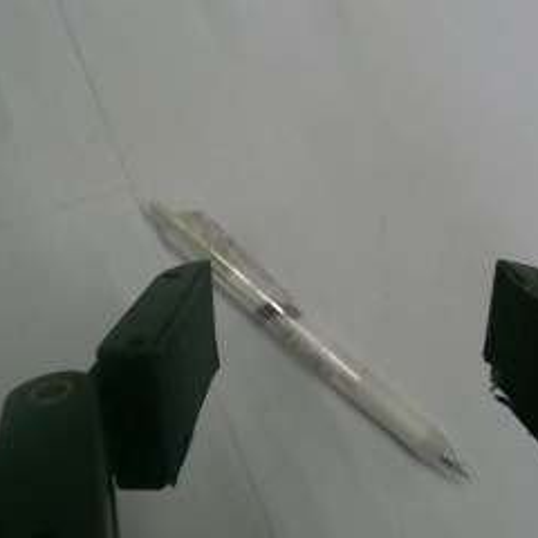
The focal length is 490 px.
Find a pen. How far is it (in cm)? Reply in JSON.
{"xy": [305, 337], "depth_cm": 17.0}
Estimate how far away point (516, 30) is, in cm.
24.9
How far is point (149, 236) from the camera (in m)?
0.17
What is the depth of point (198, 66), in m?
0.20
